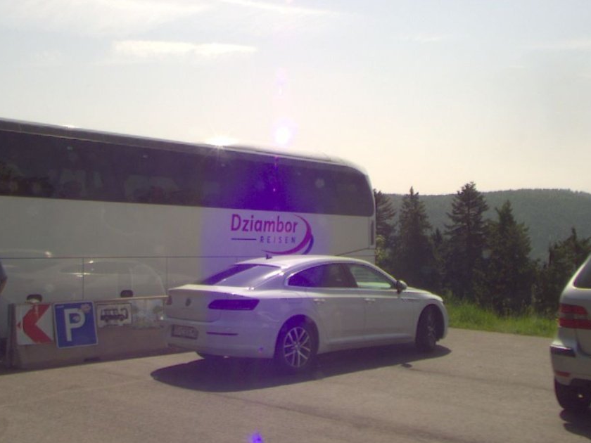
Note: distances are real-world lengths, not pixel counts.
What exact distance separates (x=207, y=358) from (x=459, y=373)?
332cm

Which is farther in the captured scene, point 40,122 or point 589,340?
point 40,122

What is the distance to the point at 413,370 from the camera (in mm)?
8880

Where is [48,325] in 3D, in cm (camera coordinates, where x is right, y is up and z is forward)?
(-330, -134, 904)

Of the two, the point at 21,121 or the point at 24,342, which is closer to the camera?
the point at 24,342

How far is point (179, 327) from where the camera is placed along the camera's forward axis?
8501mm

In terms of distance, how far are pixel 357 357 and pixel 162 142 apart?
4.96 meters

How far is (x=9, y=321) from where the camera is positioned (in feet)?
28.8

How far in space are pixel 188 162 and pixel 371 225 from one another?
520 centimetres

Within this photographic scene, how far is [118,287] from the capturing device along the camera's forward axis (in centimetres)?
1114

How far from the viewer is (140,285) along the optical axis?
37.5 feet

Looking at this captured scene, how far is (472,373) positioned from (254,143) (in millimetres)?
7110

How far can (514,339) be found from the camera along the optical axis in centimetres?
1215

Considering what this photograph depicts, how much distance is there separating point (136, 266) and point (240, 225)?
2417 mm

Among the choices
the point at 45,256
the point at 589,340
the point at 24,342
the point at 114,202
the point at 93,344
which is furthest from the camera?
the point at 114,202

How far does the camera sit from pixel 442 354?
34.0ft

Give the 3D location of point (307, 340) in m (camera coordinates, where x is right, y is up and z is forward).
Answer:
(0.15, -1.44, 8.64)

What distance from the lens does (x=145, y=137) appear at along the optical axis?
11.8 m

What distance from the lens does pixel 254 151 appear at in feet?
44.9

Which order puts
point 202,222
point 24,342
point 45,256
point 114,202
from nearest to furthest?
point 24,342
point 45,256
point 114,202
point 202,222

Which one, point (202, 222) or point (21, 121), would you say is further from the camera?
point (202, 222)

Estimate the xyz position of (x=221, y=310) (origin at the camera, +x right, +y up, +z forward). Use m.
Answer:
(-0.87, -1.01, 8.05)

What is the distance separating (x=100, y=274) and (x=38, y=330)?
2.04 meters
